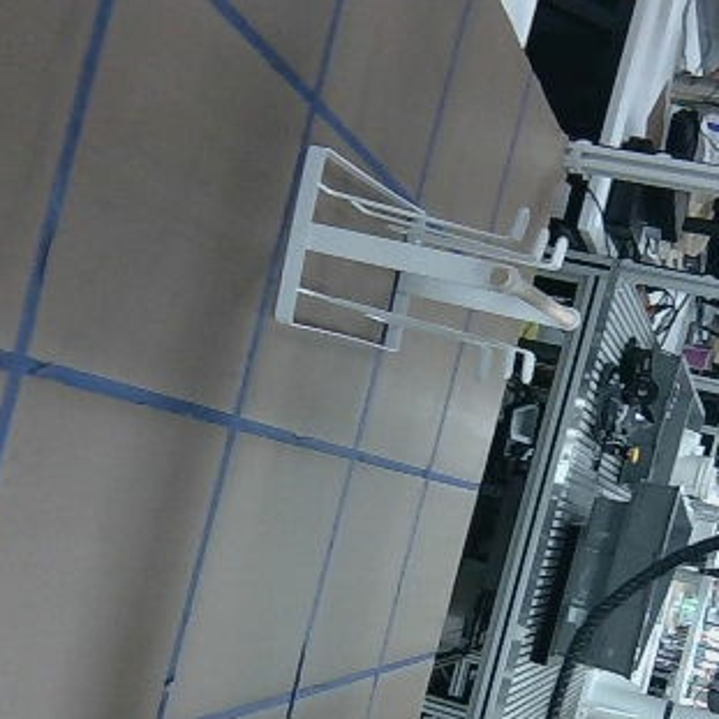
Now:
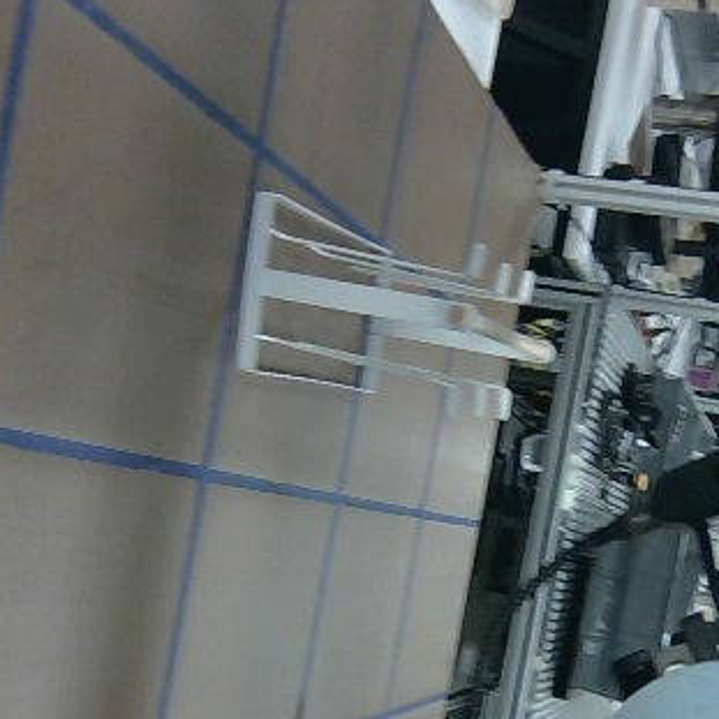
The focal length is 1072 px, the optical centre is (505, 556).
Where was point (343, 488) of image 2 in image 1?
[359, 445]
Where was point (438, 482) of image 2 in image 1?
[445, 444]
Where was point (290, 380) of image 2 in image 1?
[321, 334]
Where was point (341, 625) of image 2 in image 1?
[345, 580]
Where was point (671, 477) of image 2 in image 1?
moved
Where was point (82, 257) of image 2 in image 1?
[142, 199]
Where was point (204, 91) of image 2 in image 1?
[269, 38]
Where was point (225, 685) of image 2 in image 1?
[235, 633]
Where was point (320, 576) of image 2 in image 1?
[331, 531]
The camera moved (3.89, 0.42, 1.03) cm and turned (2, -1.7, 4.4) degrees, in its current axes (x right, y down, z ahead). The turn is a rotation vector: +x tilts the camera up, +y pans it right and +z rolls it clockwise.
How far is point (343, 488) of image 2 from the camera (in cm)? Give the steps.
In image 1: (359, 445)
Lens distortion: small
Without the rotation = (359, 445) rotated by (-2, 1.7, -4.4) degrees = (385, 493)
Parallax in x = 385 - 343 = 42 px
Pixels from centre = 385 - 505 = -120 px
Depth = (focal length * move right - pixels from centre * move ahead) / parallax = (1072 * 3.89 - (-120) * 1.03) / 42 = (4170.08 - (-123.6)) / 42 = 4293.68 / 42 = 102.2 cm
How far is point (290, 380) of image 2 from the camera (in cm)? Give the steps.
In image 1: (321, 334)
Lens distortion: small
Without the rotation = (321, 334) rotated by (-2, 1.7, -4.4) degrees = (340, 387)
Parallax in x = 340 - 290 = 50 px
Pixels from centre = 340 - 505 = -165 px
Depth = (focal length * move right - pixels from centre * move ahead) / parallax = (1072 * 3.89 - (-165) * 1.03) / 50 = (4170.08 - (-169.95)) / 50 = 4340.03 / 50 = 86.8 cm
